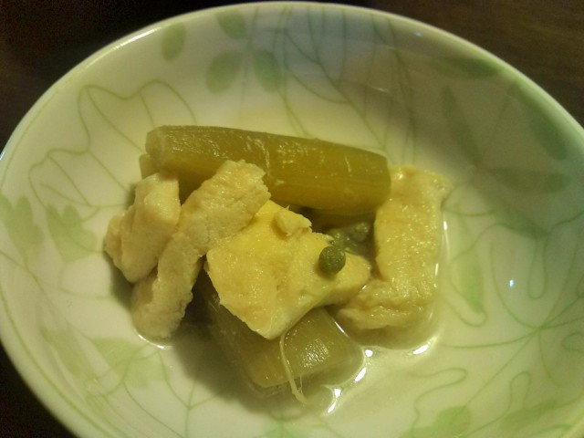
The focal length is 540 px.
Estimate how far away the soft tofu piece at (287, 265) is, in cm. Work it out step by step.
Edges: (232, 314), (326, 236)
Actual size ≈ 3.5 cm
Size in pixels = sqrt((326 - 232)^2 + (314 - 236)^2) = 122 px
Distance = focal length * actual size / size in pixels = 540 * 3.5 / 122 = 15.5 cm
